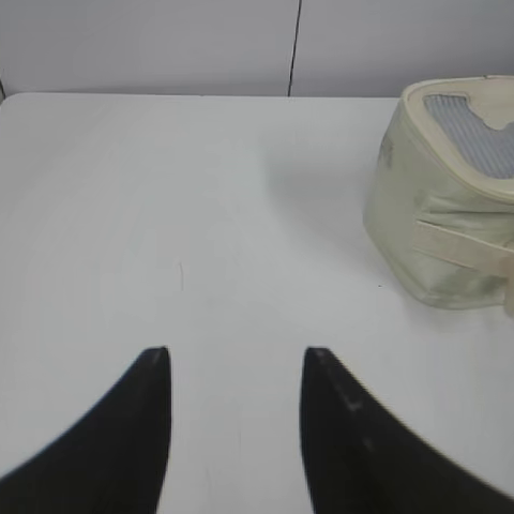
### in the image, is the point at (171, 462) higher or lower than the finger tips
In the image, the point at (171, 462) appears lower than the finger tips.

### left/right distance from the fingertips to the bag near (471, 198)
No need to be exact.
0.18 metres to the right, roughly.

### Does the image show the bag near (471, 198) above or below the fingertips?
In the image, the bag near (471, 198) is above the fingertips.

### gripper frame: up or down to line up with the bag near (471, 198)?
The gripper should go down.

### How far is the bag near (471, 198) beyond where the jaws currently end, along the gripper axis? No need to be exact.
Approx. 0.27 metres.

